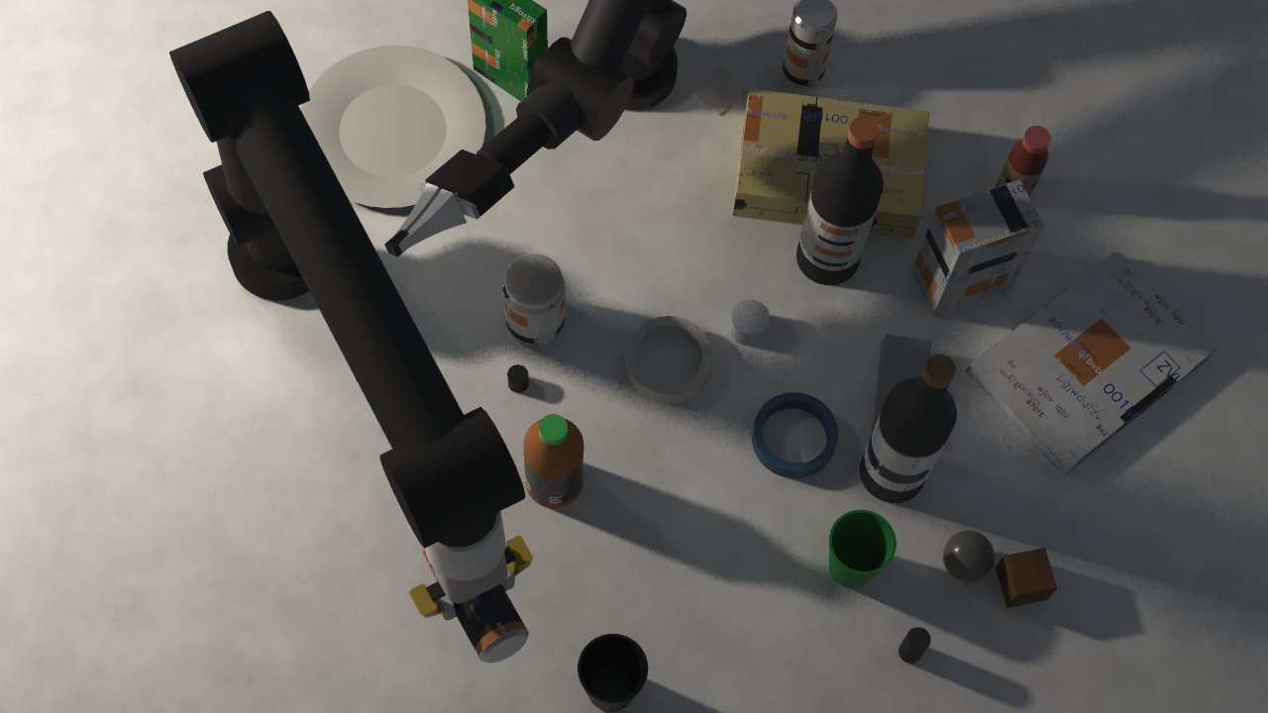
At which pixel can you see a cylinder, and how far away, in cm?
(749, 322), 216.7 cm

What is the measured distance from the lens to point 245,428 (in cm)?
213.1

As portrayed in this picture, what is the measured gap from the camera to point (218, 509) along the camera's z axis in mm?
2091

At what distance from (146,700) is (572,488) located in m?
0.51

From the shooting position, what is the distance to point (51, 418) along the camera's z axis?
83.77 inches

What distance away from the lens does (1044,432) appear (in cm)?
213.6

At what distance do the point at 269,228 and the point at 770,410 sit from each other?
0.59 m

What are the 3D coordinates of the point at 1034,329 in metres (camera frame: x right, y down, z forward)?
(0.468, -0.032, 2.188)

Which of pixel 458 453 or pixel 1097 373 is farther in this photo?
pixel 1097 373

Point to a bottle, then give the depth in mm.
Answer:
(1027, 158), 2180 mm

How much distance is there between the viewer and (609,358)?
2179mm

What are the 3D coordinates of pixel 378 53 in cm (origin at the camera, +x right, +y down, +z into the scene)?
(-31.5, -37.4, 231.6)

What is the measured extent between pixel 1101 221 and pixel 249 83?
43.09 inches

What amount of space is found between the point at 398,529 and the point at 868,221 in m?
0.63

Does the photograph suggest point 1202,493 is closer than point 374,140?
Yes

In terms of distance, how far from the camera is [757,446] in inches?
83.30

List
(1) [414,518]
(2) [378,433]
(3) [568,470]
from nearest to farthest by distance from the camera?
(1) [414,518] → (3) [568,470] → (2) [378,433]

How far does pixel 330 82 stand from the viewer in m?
2.30

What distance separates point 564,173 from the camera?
2274mm
